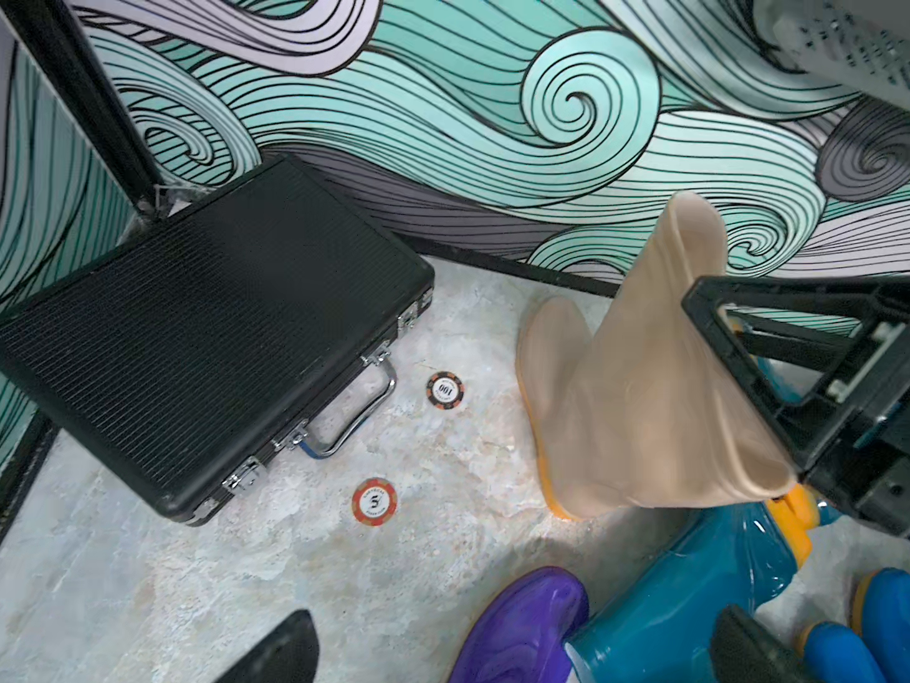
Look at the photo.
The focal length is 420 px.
Reading the objects left to right like words in a sentence, does the red chip at (x=376, y=500) come after or before the beige boot?
Answer:
before
If the camera faces along -z, as in OpenGL, which would have the smaller z coordinate, the red chip at (x=376, y=500) or the beige boot?
Answer:
the red chip
If you extend the line from the beige boot through the red chip at (x=376, y=500) beyond the red chip at (x=376, y=500), does it keep heading left or right horizontally?
Answer:
left
Dragging both straight at the camera, does the beige boot reach it after the red chip at (x=376, y=500)?
Answer:
no
If a spotlight crossed the photo starting at the right edge, would it light the black case at (x=181, y=352) before or after lighting the centre?
Answer:
after
